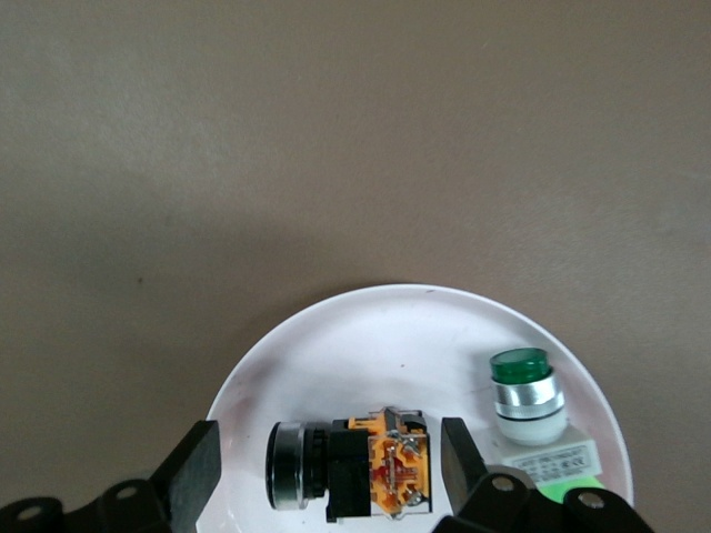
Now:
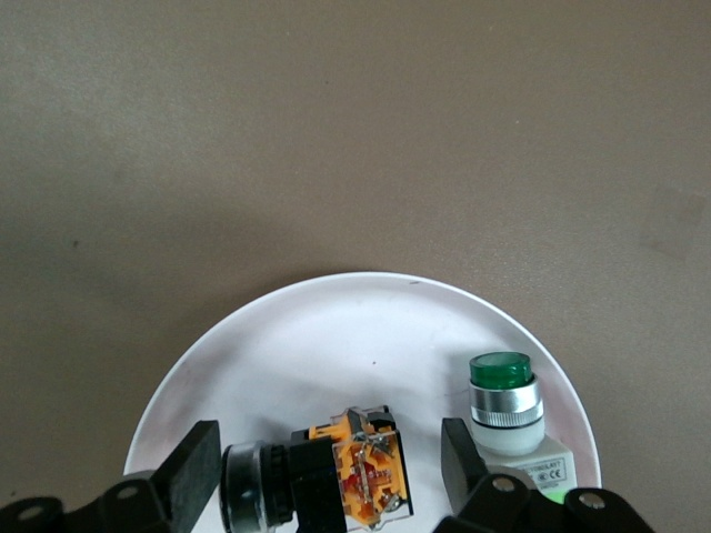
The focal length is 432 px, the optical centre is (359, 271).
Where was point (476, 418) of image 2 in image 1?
[499, 412]
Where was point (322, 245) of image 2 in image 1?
[347, 263]
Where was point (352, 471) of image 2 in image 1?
[383, 463]
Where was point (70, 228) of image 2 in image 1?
[134, 267]
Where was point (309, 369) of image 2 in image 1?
[344, 374]
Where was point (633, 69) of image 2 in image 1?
[633, 63]
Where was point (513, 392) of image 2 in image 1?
[531, 386]
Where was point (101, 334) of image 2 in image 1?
[167, 355]
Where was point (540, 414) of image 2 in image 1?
[560, 405]
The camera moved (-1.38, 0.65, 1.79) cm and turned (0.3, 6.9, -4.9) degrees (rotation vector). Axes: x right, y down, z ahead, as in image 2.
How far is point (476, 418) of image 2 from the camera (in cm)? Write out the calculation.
In image 1: (499, 412)
Lens distortion: small
Corrected for the turn = (499, 412) rotated by (-0.3, -6.9, 4.9) degrees = (432, 419)
Parallax in x = 432 − 476 = -44 px
Pixels from centre = 432 − 359 = 73 px
Depth = (focal length × move right − pixels from centre × move ahead) ÷ parallax = (432 × (-1.38) − 73 × 1.79) ÷ (-44) = (-596.16 − 130.67) ÷ (-44) = -726.83 ÷ (-44) = 16.5 cm
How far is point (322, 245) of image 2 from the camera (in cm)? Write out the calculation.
In image 1: (347, 263)
Lens distortion: small
Corrected for the turn = (347, 263) rotated by (-0.3, -6.9, 4.9) degrees = (295, 262)
Parallax in x = 295 − 322 = -27 px
Pixels from centre = 295 − 359 = -64 px
Depth = (focal length × move right − pixels from centre × move ahead) ÷ parallax = (432 × (-1.38) − (-64) × 1.79) ÷ (-27) = (-596.16 − (-114.56)) ÷ (-27) = -481.6 ÷ (-27) = 17.8 cm
